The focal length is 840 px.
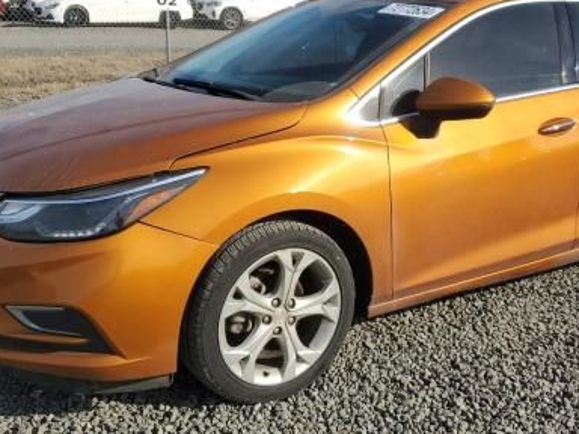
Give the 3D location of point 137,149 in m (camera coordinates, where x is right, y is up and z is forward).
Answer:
(-0.55, 0.25, 3.14)

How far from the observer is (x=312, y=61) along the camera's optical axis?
12.7ft

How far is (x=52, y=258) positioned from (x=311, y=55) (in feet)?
5.29

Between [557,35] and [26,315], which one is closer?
[26,315]

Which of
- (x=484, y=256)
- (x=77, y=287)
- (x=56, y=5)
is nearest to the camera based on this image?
(x=77, y=287)

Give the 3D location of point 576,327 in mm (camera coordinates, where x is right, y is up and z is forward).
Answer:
(1400, -542, 4008)

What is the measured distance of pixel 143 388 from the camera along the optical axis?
313 cm

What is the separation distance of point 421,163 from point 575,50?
4.04ft

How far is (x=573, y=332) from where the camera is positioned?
13.0 feet

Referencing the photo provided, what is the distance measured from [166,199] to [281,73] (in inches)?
44.5

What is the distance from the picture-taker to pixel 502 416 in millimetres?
3208

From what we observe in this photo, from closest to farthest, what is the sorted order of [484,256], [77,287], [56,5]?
[77,287]
[484,256]
[56,5]

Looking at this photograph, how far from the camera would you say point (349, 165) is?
3.34m

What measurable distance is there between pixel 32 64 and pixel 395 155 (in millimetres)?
12258

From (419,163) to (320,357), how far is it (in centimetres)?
91

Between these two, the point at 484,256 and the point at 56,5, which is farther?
the point at 56,5

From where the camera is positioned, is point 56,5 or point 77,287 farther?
point 56,5

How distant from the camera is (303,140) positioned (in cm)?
328

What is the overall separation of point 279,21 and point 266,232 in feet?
5.90

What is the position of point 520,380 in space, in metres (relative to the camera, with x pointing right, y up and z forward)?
(0.98, -0.69, 3.49)

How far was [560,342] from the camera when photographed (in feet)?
12.6

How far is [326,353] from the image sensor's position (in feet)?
11.3

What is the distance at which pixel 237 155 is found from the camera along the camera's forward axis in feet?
10.3
